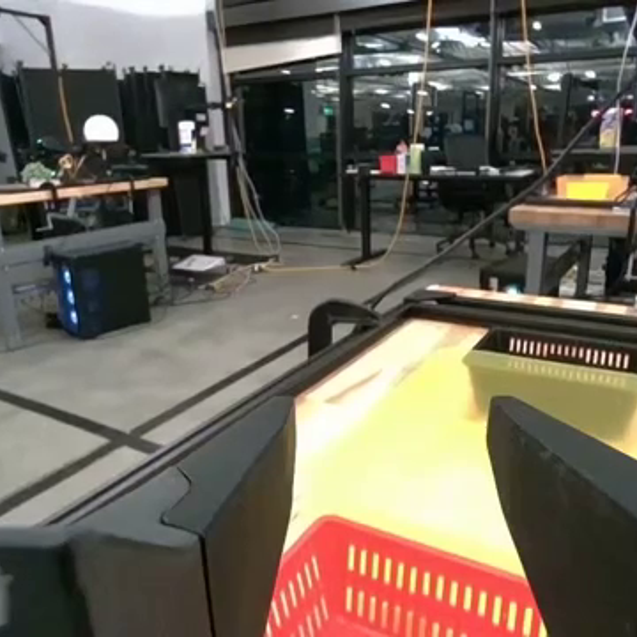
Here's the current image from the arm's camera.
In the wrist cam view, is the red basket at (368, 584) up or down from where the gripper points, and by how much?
Just 166 millimetres down.
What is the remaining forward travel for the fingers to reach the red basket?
Close to 129 millimetres.
